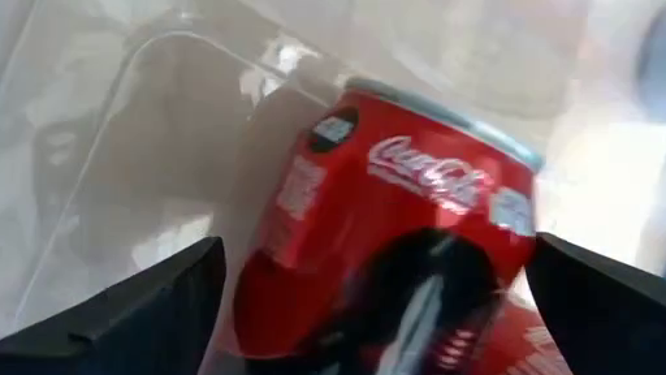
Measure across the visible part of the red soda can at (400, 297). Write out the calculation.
Physical size ~ 5.4 cm
Edge pixels: (259, 235), (483, 334)
Apparent size = sqrt((483 - 259)**2 + (334 - 235)**2) = 245 px
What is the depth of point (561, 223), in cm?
18.1
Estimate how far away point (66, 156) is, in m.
0.12
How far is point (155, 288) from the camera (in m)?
0.07
